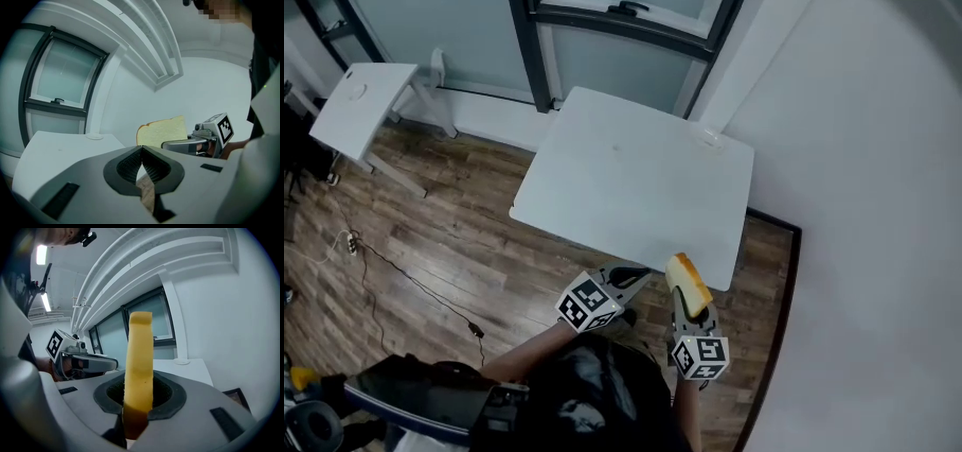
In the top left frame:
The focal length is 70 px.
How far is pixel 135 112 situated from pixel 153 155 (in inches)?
38.97

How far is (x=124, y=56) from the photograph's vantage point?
0.667 meters

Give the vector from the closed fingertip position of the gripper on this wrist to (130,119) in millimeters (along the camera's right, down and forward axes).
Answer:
(-162, 60, 900)

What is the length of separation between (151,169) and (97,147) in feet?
1.797

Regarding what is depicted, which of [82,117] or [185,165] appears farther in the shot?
[82,117]

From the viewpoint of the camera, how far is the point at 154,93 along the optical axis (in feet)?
4.344

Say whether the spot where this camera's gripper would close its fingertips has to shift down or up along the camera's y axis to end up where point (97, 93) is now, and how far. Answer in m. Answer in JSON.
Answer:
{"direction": "up", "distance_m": 0.244}

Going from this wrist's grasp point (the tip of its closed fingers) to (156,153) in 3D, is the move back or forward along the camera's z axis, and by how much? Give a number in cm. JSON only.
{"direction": "back", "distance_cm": 2.8}

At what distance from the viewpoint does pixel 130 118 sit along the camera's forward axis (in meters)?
1.006

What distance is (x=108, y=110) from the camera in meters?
0.711

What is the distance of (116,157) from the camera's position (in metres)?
0.067

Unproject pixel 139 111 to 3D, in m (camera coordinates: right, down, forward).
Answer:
(-0.014, -0.018, 1.128)

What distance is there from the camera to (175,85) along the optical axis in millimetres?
1100

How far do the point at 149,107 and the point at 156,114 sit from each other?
20.5cm

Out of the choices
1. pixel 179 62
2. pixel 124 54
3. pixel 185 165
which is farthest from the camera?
pixel 179 62

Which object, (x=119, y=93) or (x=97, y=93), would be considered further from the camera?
(x=119, y=93)

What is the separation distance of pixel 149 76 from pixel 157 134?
3.917ft

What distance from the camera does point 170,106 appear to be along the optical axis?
1112 millimetres

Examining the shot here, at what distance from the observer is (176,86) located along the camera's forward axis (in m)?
1.077

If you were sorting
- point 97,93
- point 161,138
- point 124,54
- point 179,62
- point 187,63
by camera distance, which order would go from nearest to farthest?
point 161,138, point 97,93, point 124,54, point 179,62, point 187,63

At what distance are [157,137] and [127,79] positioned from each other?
2.756 feet

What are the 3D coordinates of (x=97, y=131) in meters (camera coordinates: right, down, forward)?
(-0.469, 0.213, 0.628)

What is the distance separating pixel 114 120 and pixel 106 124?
0.116 meters

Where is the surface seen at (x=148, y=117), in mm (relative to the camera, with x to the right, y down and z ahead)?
(169, 94, 1317)

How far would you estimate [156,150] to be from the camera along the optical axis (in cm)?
9.0

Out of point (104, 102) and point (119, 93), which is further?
point (119, 93)

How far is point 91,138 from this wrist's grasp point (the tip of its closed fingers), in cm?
62.9
